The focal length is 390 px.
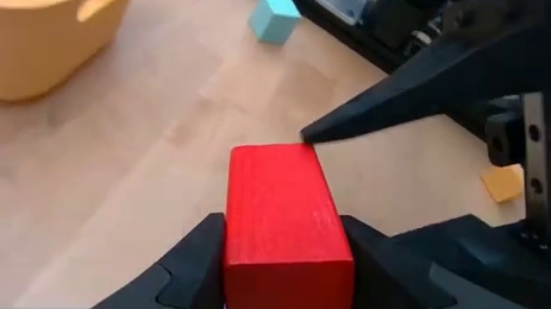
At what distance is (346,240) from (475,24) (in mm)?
90

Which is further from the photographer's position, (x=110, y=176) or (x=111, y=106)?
(x=111, y=106)

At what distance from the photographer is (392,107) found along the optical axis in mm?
129

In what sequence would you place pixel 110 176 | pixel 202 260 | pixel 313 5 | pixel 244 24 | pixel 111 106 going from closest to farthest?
1. pixel 202 260
2. pixel 110 176
3. pixel 111 106
4. pixel 244 24
5. pixel 313 5

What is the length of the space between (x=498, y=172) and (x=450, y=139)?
0.053 meters

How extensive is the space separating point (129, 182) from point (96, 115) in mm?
49

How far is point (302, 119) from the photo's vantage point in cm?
31.5

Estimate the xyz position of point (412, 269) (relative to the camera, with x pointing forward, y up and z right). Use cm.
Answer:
(7.3, -2.1, 2.5)

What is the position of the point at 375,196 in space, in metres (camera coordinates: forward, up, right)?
(0.305, -0.033, 0.077)

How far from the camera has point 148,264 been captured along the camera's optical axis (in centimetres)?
19.4

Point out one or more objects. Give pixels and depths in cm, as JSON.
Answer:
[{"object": "red block", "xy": [283, 244], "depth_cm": 8.8}]

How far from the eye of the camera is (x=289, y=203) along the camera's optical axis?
4.02 inches

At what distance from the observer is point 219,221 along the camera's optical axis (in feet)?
0.321

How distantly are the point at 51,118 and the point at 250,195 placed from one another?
0.544ft

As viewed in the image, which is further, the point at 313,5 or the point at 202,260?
the point at 313,5

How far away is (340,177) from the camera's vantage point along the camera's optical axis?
0.981 feet

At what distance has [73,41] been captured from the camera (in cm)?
19.7

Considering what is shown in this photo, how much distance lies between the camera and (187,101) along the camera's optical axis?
26.9 centimetres
